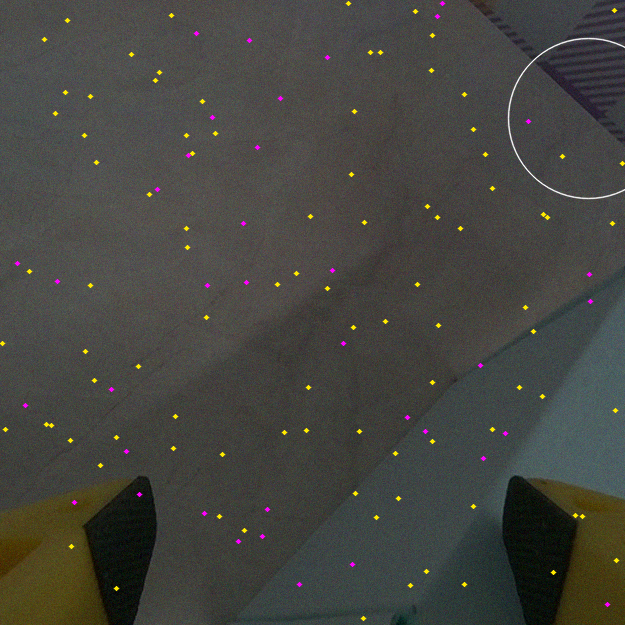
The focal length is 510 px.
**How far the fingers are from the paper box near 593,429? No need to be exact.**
0.07 m

